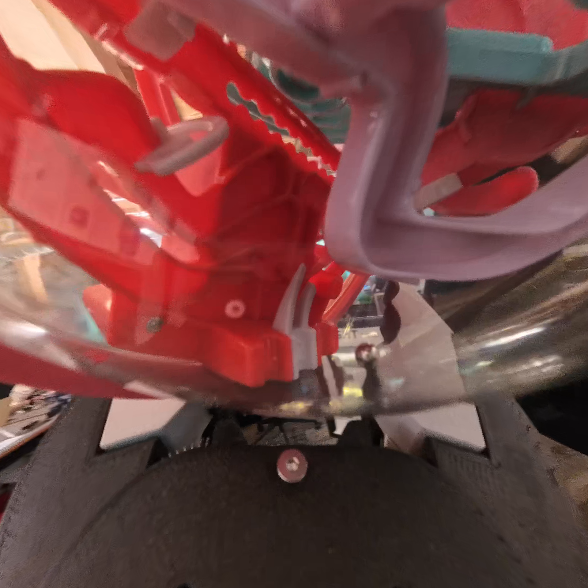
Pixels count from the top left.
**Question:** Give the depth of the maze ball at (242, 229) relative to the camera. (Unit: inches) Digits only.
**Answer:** 2.5

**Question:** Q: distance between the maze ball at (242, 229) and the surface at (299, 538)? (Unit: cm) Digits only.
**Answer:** 6.2

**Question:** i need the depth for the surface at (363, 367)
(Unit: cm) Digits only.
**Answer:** 7.3

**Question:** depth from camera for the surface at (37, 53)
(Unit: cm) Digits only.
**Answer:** 35.4

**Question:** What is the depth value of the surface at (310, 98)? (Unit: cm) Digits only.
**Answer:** 6.6

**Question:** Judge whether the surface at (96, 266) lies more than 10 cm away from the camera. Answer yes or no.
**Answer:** No.

